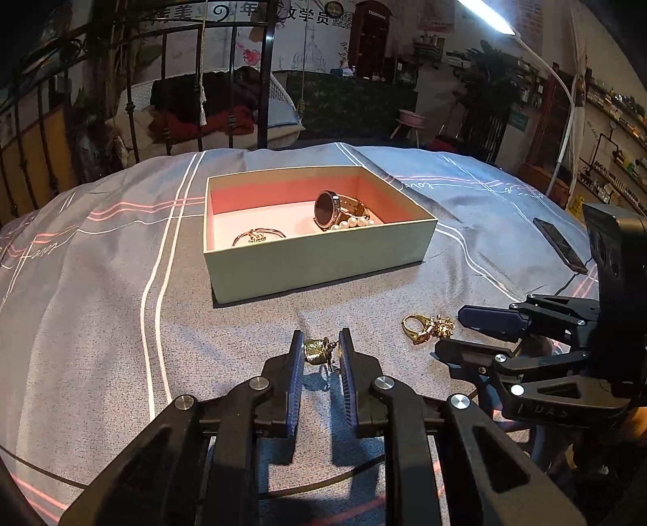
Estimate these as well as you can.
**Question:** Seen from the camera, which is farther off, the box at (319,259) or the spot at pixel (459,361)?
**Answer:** The box at (319,259) is further away.

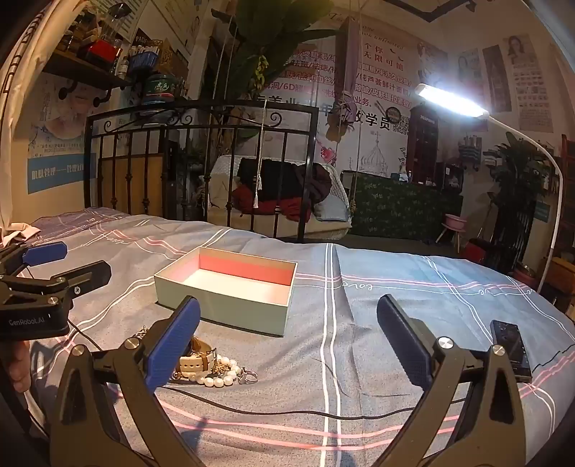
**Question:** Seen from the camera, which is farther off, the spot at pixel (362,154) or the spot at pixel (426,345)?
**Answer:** The spot at pixel (362,154) is further away.

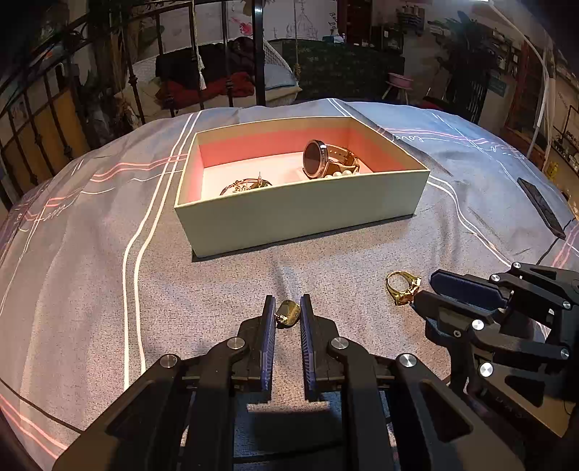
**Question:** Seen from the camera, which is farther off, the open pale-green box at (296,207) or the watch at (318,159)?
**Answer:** The watch is further away.

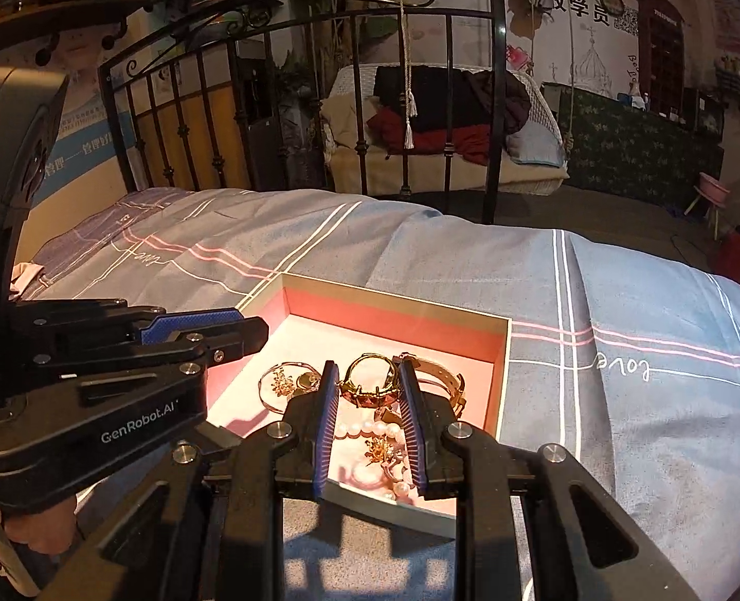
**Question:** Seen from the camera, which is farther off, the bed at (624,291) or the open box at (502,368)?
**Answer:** The bed is further away.

